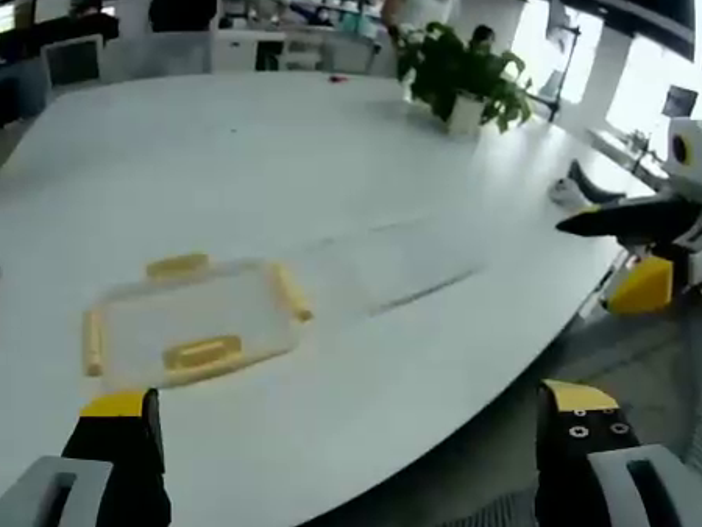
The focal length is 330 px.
please estimate depth for point column 471, row 354
11.4 inches
Please determine whether point column 358, row 407 is closer to the camera than point column 531, row 215.
yes
What's the range from the camera to point column 534, row 41?
164.5 inches
Estimate the distance between the camera and point column 537, row 237.
19.0 inches
At what distance from the camera does point column 314, row 498 appear?
7.0 inches
I want to know how far point column 409, row 462 is from the camera.
8.2 inches
I want to know how far point column 409, row 462 is from point column 314, row 498.
2.9 inches
